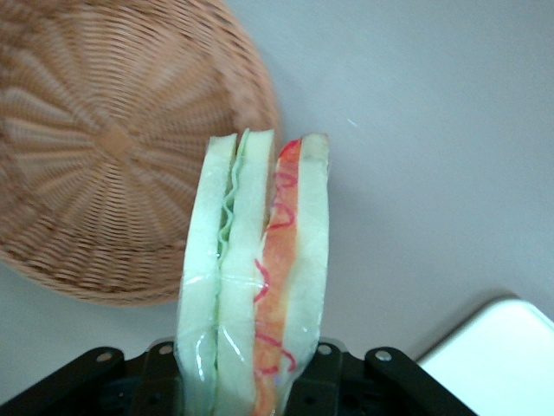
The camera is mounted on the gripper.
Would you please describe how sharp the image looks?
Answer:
Slightly soft and blurry
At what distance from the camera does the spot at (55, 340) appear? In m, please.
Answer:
The spot at (55, 340) sits about 0.393m away.
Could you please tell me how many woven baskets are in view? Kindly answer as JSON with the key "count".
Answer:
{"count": 1}
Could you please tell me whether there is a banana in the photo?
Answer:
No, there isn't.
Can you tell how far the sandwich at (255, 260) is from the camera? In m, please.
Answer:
Approximately 0.108m.
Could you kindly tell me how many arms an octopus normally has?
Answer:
An octopus normally has eight arms.
